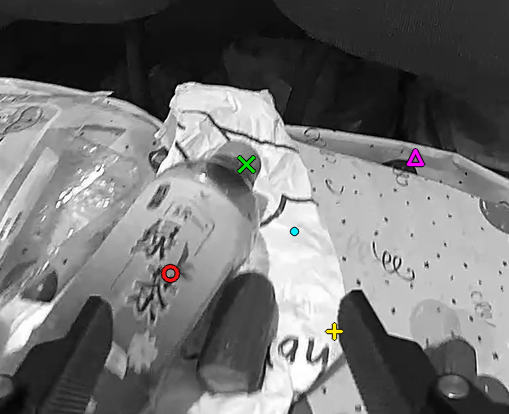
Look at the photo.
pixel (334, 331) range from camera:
21.7 centimetres.
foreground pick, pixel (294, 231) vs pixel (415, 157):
Pixel (294, 231).
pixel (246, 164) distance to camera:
25.1 centimetres.
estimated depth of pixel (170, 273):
17.2 centimetres.
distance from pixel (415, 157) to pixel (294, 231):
18.0 centimetres.
